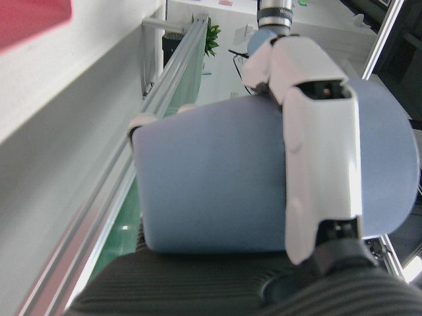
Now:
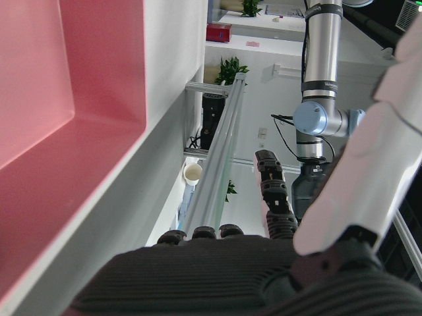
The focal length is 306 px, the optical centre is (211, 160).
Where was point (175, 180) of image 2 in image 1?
hidden
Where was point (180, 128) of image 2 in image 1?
[137, 69]
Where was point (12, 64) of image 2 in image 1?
out of view
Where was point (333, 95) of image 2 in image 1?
[288, 24]
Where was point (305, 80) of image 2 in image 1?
[261, 8]
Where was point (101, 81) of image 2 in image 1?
out of view
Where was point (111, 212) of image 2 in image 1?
[50, 133]
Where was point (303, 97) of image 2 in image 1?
[259, 26]
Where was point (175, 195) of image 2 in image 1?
hidden
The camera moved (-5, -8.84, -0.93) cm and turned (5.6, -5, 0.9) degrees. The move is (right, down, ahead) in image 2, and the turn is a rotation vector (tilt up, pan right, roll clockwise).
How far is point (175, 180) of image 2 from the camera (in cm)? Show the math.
In image 1: hidden, so can't triangulate
Depth by eye ≈ 108.6 cm
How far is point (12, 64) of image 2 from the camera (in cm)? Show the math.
In image 1: out of view, so can't triangulate
Depth by eye ≈ 28.0 cm
